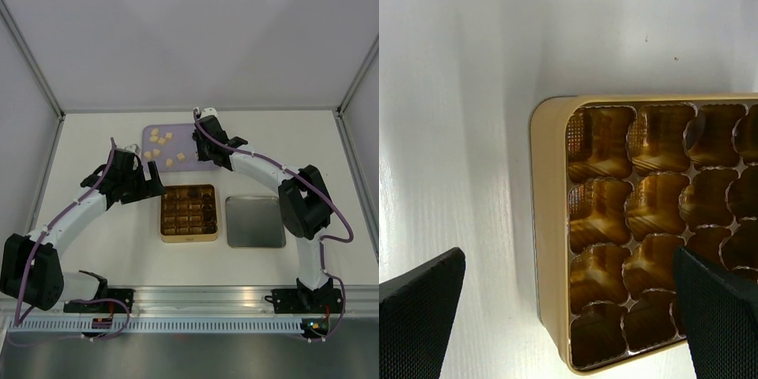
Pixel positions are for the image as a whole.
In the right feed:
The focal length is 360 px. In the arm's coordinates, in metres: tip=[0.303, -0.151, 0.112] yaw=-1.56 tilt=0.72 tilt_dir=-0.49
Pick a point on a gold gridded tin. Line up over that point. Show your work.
Gold gridded tin: at (548, 216)
Spot straight below the gripper: (506, 199)
Error right in the picture ≈ 0.019 m
Error up in the picture ≈ -0.006 m
Picture right, in the arm's axes = (cos(yaw), sin(yaw)) = (cos(-1.56), sin(-1.56)) = (0.011, -1.000)
Picture up, in the arm's axes = (-sin(yaw), cos(yaw)) = (1.000, 0.011)
Move = error right × picture right + error up × picture up = 0.019 × (0.011, -1.000) + (-0.006) × (1.000, 0.011) = (-0.006, -0.019) m
New position = tip + move = (0.303, -0.151) + (-0.006, -0.019) = (0.297, -0.170) m
Distance to move = √((-0.006)² + (-0.019)²) = 0.01992 m
Already lined up (within 0.02 m)? 0.01992 < 0.02, so yes
